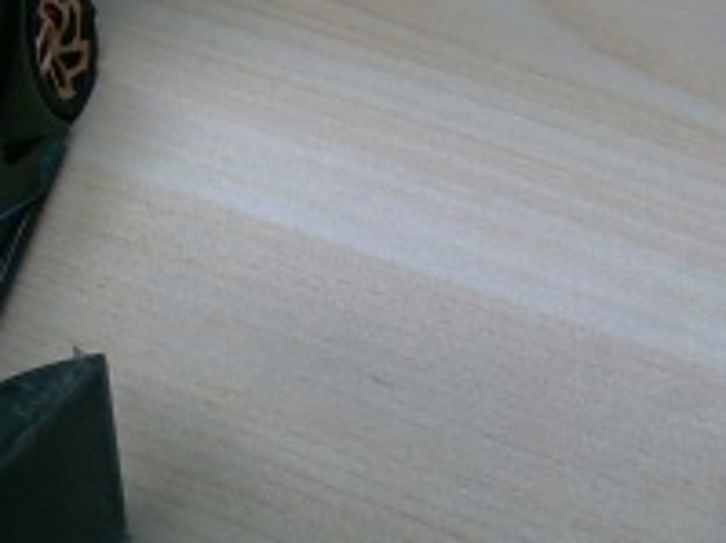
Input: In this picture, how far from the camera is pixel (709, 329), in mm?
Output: about 109 mm
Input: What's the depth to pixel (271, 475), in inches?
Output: about 4.0 in
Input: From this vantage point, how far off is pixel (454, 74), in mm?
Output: about 137 mm
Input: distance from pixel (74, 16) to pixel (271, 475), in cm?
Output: about 8.1 cm
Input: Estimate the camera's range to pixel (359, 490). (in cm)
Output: about 9.9 cm
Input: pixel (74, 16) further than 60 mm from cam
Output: yes
